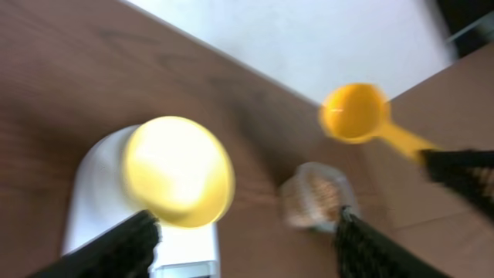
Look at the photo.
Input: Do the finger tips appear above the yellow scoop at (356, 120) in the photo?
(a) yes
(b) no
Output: (b) no
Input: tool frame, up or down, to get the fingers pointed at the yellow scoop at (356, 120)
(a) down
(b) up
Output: (a) down
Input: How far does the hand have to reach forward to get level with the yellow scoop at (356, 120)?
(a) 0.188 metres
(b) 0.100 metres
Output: (a) 0.188 metres
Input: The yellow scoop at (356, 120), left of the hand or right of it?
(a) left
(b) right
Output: (b) right
